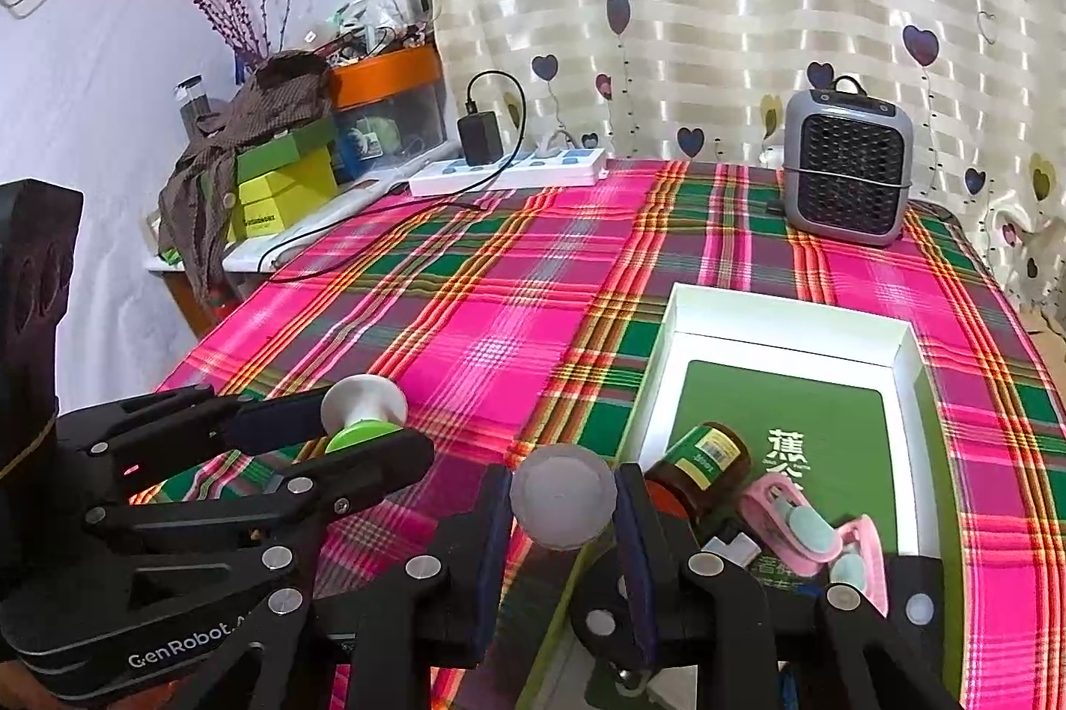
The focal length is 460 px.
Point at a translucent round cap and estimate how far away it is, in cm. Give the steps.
Position in the image: (565, 497)
Endpoints: (564, 443), (564, 551)
Apparent span = 551 - 443 = 108 px
Real span ~ 2.8 cm
Depth = focal length * real span / apparent span = 460 * 2.8 / 108 = 11.9 cm
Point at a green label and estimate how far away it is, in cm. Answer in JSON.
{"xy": [704, 459], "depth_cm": 17.0}
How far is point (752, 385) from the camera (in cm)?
23.5
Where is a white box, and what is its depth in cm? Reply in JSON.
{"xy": [786, 325], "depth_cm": 24.2}
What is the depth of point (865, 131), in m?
0.274
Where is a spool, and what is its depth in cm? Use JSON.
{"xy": [363, 414], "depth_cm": 14.9}
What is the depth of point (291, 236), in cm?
55.9
